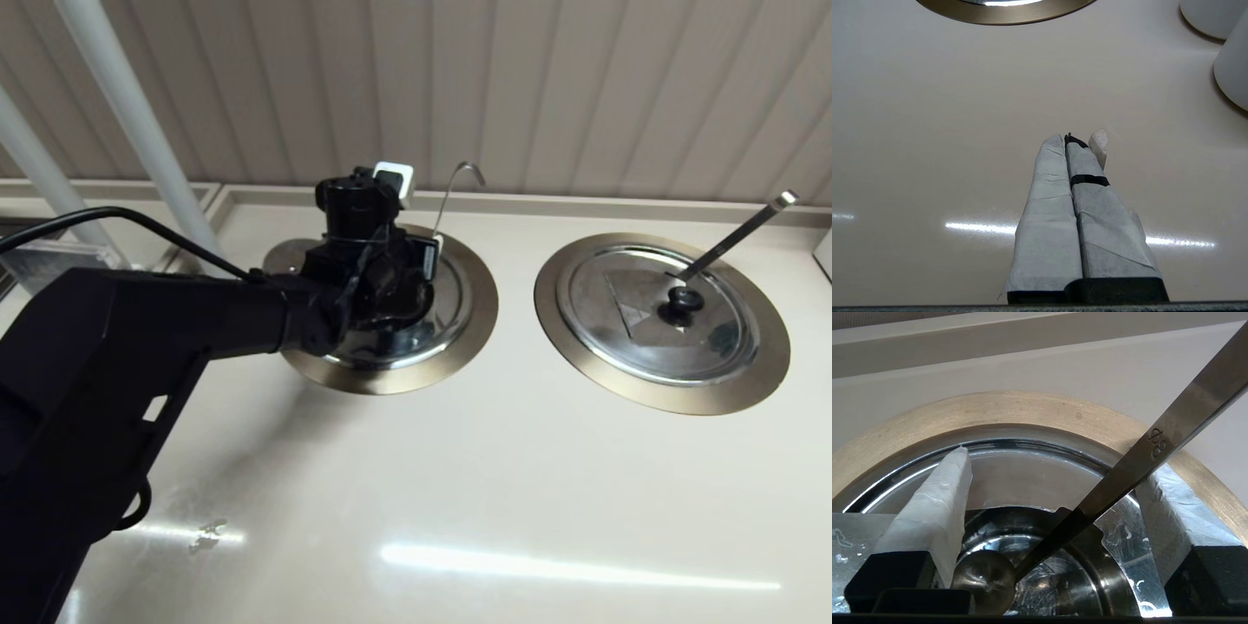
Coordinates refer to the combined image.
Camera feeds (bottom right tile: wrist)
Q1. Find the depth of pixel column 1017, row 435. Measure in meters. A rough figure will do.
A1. Its depth is about 0.19m.

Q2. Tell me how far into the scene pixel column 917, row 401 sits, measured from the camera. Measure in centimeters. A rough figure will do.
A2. About 22cm.

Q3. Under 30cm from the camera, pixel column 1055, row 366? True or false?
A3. True.

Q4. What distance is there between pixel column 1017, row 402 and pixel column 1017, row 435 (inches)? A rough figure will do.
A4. roughly 1in

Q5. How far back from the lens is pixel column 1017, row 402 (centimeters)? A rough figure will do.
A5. I'd estimate 20cm.

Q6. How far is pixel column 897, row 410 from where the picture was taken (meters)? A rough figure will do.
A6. Approximately 0.22m.

